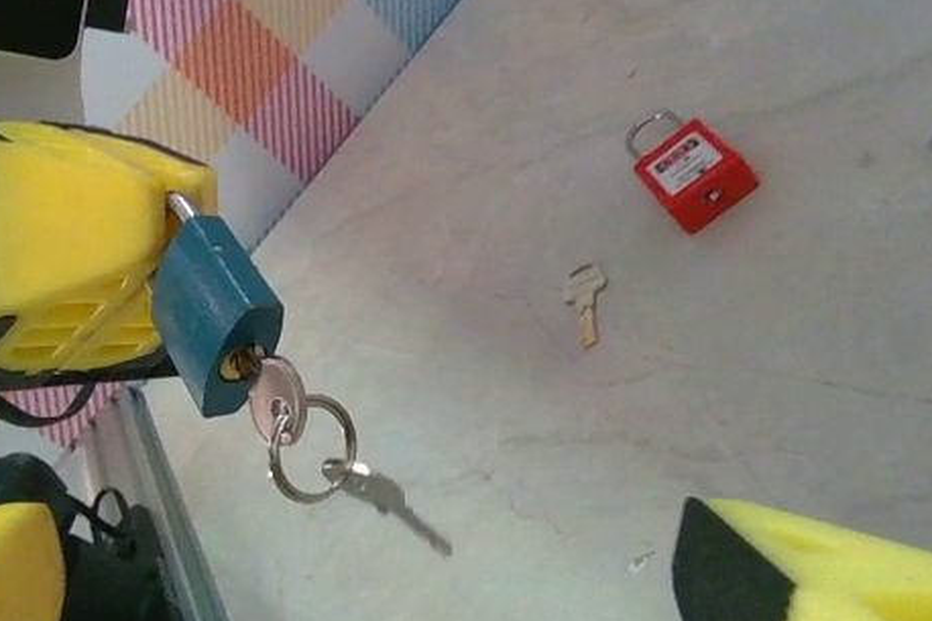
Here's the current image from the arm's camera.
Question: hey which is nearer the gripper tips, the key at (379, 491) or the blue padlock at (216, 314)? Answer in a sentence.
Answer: I'd say the blue padlock.

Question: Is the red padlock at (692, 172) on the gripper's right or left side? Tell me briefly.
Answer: Easy: right.

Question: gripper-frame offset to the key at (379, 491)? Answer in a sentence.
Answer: The gripper should go 0.4 inches right, 8.8 inches down and 9.6 inches forward.

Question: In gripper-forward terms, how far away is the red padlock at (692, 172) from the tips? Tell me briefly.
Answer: Approx. 10.7 inches.

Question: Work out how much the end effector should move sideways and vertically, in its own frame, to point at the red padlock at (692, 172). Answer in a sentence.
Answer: It's 5.9 inches right and 2.4 inches down.

